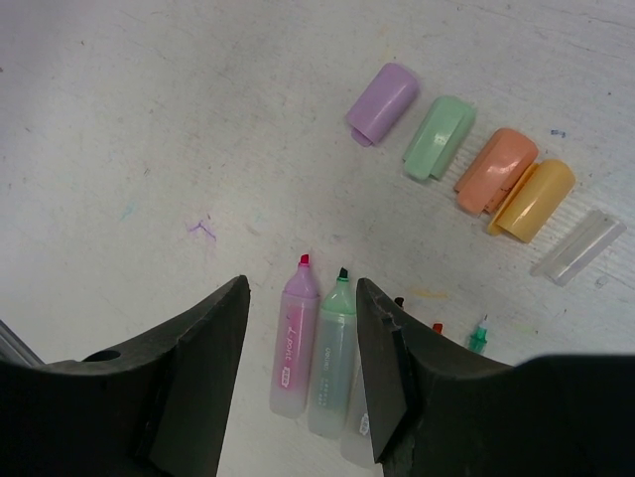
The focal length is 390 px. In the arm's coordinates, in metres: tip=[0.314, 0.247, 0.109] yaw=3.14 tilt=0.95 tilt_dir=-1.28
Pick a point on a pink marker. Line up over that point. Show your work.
Pink marker: pixel (301, 295)
Spot straight below the gripper: (364, 273)
Error right in the picture ≈ -0.038 m
Error up in the picture ≈ -0.015 m
Picture right, in the arm's axes = (cos(yaw), sin(yaw)) = (cos(3.14), sin(3.14)) = (-1.000, 0.002)
Picture up, in the arm's axes = (-sin(yaw), cos(yaw)) = (-0.002, -1.000)
Move = error right · picture right + error up · picture up = -0.038 · (-1.000, 0.002) + (-0.015) · (-0.002, -1.000) = (0.038, 0.015) m
New position = tip + move = (0.314, 0.247) + (0.038, 0.015) = (0.352, 0.262) m
Distance to move = √(0.038² + 0.015²) = 0.041 m
Lined up before the move (within 0.02 m)? 0.041 ≥ 0.02, so no
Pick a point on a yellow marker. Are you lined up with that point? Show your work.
Yellow marker: pixel (546, 183)
Spot straight below the gripper: (364, 273)
Error right in the picture ≈ 0.094 m
Error up in the picture ≈ 0.046 m
Picture right, in the arm's axes = (cos(yaw), sin(yaw)) = (cos(3.14), sin(3.14)) = (-1.000, 0.002)
Picture up, in the arm's axes = (-sin(yaw), cos(yaw)) = (-0.002, -1.000)
Move = error right · picture right + error up · picture up = 0.094 · (-1.000, 0.002) + 0.046 · (-0.002, -1.000) = (-0.094, -0.046) m
New position = tip + move = (0.314, 0.247) + (-0.094, -0.046) = (0.220, 0.201) m
Distance to move = √((-0.094)² + (-0.046)²) = 0.105 m
Lined up (within 0.02 m)? 0.105 ≥ 0.02, so no
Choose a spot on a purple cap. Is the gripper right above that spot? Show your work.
Purple cap: pixel (387, 98)
Spot straight below the gripper: (364, 273)
Error right in the picture ≈ 0.018 m
Error up in the picture ≈ 0.096 m
Picture right, in the arm's axes = (cos(yaw), sin(yaw)) = (cos(3.14), sin(3.14)) = (-1.000, 0.002)
Picture up, in the arm's axes = (-sin(yaw), cos(yaw)) = (-0.002, -1.000)
Move = error right · picture right + error up · picture up = 0.018 · (-1.000, 0.002) + 0.096 · (-0.002, -1.000) = (-0.018, -0.096) m
New position = tip + move = (0.314, 0.247) + (-0.018, -0.096) = (0.296, 0.151) m
Distance to move = √((-0.018)² + (-0.096)²) = 0.098 m
Lined up (within 0.02 m)? 0.098 ≥ 0.02, so no
